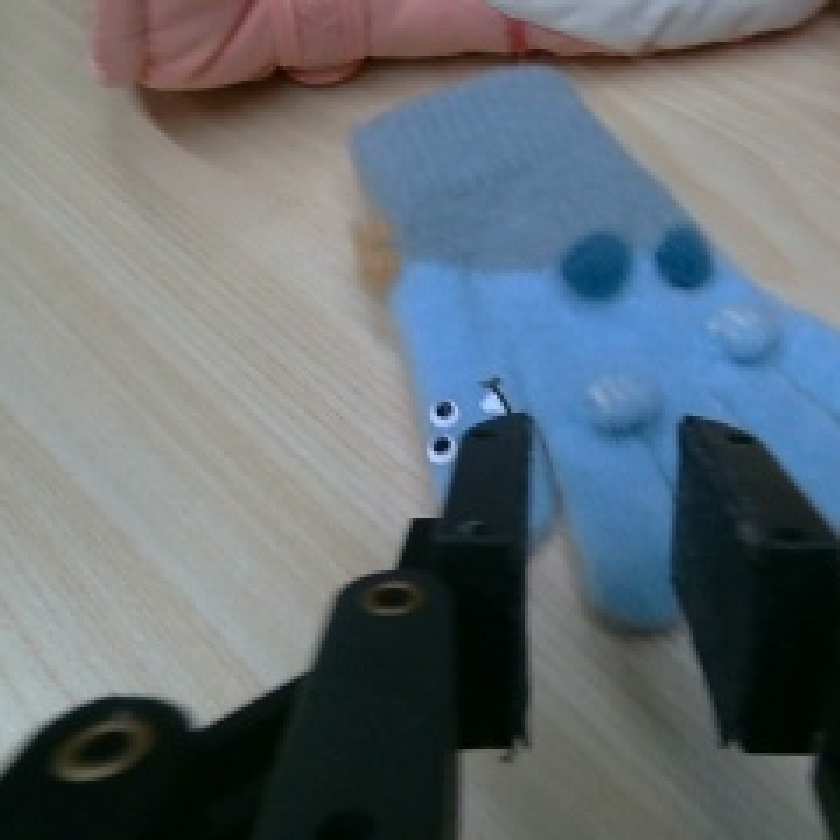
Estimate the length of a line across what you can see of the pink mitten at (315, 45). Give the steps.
Real size ≈ 14.5 cm
Opposite edges: (92, 45), (705, 45)
Apparent size = 705 - 92 = 613 px
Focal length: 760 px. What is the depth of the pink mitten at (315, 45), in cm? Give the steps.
Distance from the camera = focal length · real size / apparent size = 760 · 14.5 / 613 = 18.0 cm
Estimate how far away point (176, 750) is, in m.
0.056
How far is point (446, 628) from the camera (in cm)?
6.6
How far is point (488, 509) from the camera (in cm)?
8.0
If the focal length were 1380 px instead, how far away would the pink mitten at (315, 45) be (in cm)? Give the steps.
Distance from the camera = focal length · real size / apparent size = 1380 · 14.5 / 613 = 32.6 cm
